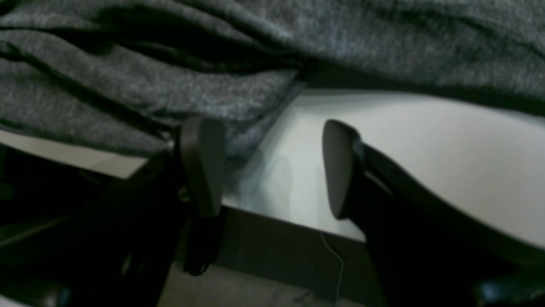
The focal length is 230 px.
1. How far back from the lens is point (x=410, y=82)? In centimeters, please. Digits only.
13.9
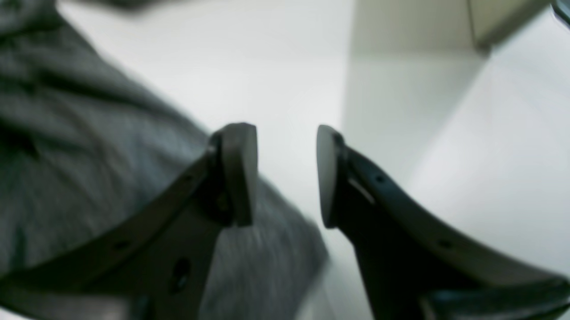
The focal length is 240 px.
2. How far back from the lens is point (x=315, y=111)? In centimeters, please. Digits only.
21.8
